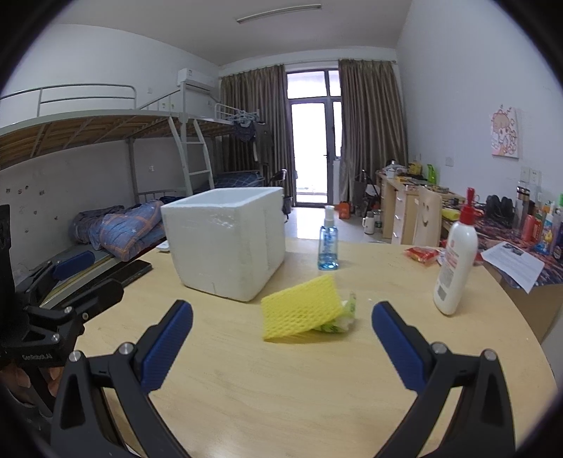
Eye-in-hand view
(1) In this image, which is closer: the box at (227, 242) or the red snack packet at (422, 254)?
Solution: The box.
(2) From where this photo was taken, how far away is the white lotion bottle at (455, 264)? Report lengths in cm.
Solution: 23.9 cm.
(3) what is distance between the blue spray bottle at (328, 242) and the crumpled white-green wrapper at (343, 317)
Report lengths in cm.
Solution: 18.5 cm.
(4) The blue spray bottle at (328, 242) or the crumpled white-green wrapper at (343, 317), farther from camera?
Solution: The blue spray bottle.
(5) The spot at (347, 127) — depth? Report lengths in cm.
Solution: 310.5 cm.
